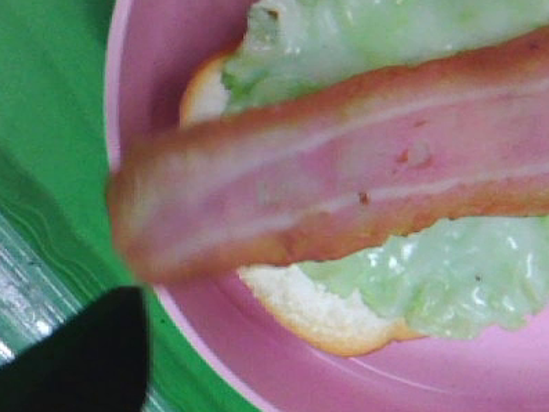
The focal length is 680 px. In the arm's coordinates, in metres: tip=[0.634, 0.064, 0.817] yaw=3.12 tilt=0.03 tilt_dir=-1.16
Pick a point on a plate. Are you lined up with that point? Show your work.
Plate: at (484, 411)
Going straight down, the gripper lands at: (360, 248)
Error right in the picture ≈ 0.040 m
Error up in the picture ≈ -0.074 m
Picture right, in the arm's axes = (cos(yaw), sin(yaw)) = (cos(3.12), sin(3.12)) = (-1.000, 0.022)
Picture up, in the arm's axes = (-sin(yaw), cos(yaw)) = (-0.022, -1.000)
Move = error right × picture right + error up × picture up = 0.040 × (-1.000, 0.022) + (-0.074) × (-0.022, -1.000) = (-0.038, 0.075) m
Goal = tip + move = (0.634, 0.064) + (-0.038, 0.075) = (0.596, 0.139) m
Length of the move = √((-0.038)² + 0.075²) = 0.084 m
Lined up (within 0.02 m)? 0.084 ≥ 0.02, so no
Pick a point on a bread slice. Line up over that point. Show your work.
Bread slice: at (333, 324)
Going straight down, the gripper lands at: (360, 248)
Error right in the picture ≈ -0.007 m
Error up in the picture ≈ -0.040 m
Picture right, in the arm's axes = (cos(yaw), sin(yaw)) = (cos(3.12), sin(3.12)) = (-1.000, 0.022)
Picture up, in the arm's axes = (-sin(yaw), cos(yaw)) = (-0.022, -1.000)
Move = error right × picture right + error up × picture up = -0.007 × (-1.000, 0.022) + (-0.040) × (-0.022, -1.000) = (0.008, 0.040) m
Goal = tip + move = (0.634, 0.064) + (0.008, 0.040) = (0.642, 0.104) m
Length of the move = √(0.008² + 0.040²) = 0.041 m
Lined up to begin with (within 0.02 m)? 0.041 ≥ 0.02, so no
